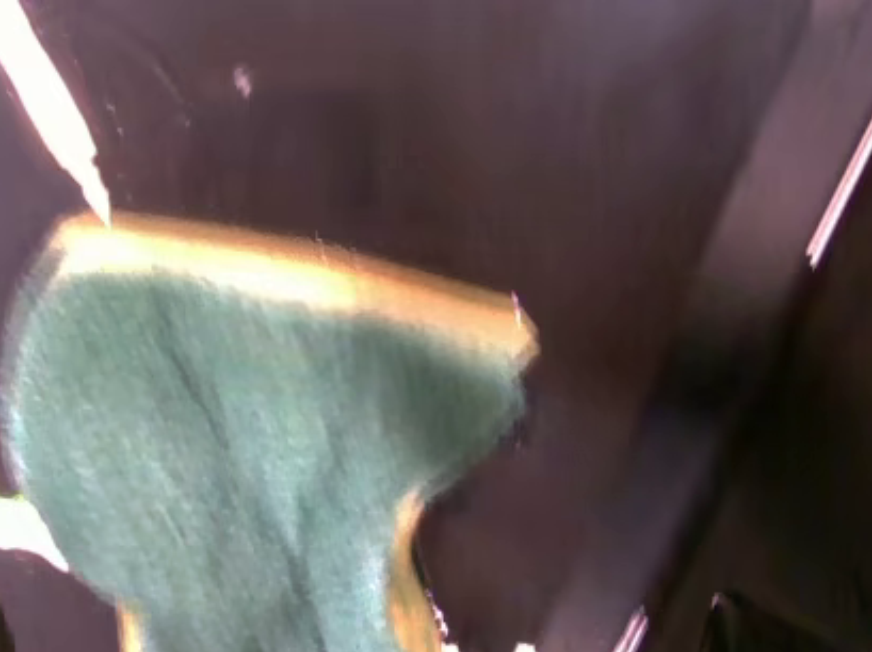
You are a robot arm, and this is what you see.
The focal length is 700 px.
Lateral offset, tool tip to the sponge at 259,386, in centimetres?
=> left 1.2cm
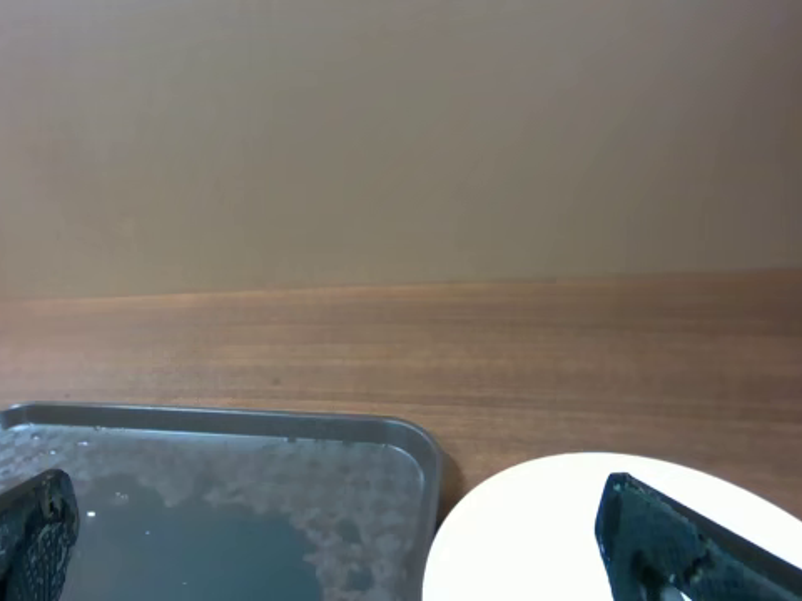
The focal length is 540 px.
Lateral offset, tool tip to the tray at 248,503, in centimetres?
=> left 5.9cm
